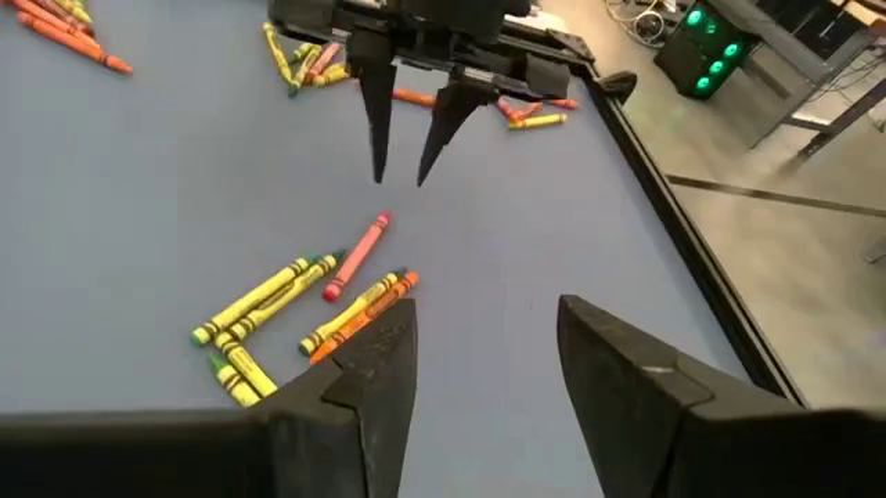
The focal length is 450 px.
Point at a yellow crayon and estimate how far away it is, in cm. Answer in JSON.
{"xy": [211, 329], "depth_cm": 24.2}
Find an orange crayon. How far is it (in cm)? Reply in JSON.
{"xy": [93, 53], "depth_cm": 34.4}
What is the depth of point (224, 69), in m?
0.39
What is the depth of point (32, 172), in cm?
27.4
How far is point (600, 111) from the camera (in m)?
0.56
